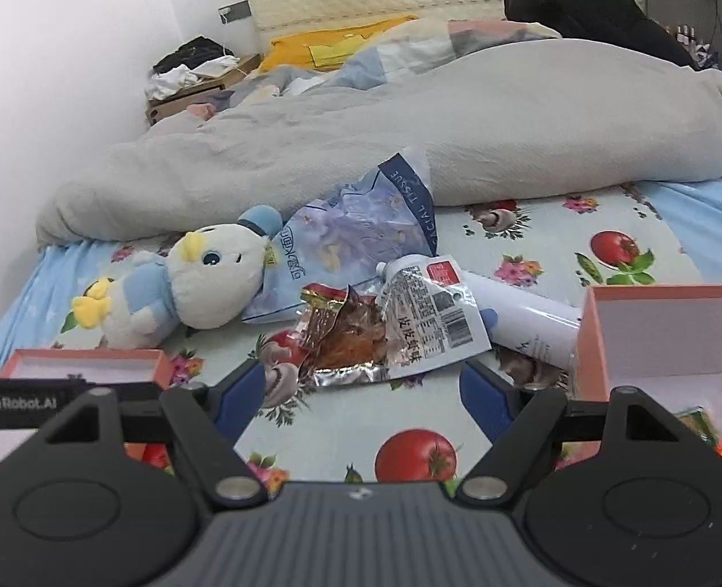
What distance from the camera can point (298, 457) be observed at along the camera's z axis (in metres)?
0.35

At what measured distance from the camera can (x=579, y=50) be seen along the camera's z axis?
2.128 feet

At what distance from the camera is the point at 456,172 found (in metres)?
0.55

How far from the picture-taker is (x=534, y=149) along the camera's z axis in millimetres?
527

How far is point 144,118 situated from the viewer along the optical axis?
5.222ft

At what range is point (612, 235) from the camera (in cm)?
47.0

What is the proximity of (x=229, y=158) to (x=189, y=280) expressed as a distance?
0.32 meters

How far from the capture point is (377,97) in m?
0.78

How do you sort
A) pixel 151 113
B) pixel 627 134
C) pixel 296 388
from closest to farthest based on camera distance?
1. pixel 296 388
2. pixel 627 134
3. pixel 151 113

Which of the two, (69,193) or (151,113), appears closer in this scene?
(69,193)

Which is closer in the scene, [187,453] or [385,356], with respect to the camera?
[187,453]

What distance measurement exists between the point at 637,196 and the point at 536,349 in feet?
1.16

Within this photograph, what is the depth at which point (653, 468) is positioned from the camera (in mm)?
53

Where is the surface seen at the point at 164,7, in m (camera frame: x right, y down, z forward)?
(-1.004, -1.427, 1.591)

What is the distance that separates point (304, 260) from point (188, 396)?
402 millimetres

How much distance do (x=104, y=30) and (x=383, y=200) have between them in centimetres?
164.5

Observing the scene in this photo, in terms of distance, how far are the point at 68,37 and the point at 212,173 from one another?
1203 millimetres

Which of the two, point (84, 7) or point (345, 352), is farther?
point (84, 7)

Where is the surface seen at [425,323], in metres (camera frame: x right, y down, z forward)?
(0.062, 0.029, 0.400)

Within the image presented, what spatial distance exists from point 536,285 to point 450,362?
15.0cm

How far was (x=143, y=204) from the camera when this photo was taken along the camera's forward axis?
63.1 cm

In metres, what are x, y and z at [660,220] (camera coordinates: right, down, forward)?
(0.413, -0.093, 0.466)

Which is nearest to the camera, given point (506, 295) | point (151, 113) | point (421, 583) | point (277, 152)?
point (421, 583)
